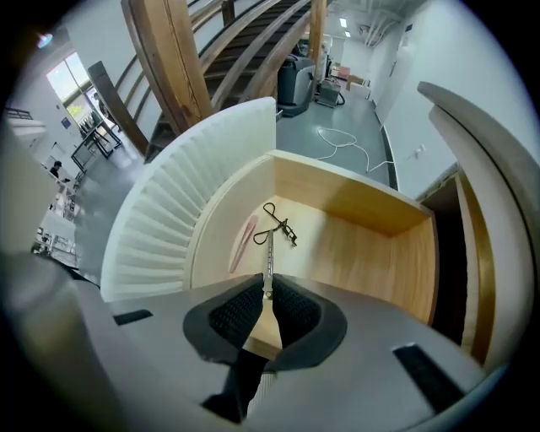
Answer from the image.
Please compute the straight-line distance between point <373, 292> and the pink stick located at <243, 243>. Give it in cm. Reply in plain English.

Looks like 25.2cm.

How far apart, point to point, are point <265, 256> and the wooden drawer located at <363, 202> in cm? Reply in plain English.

Around 18.3cm.

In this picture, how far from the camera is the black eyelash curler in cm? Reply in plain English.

I'd say 23.3cm.

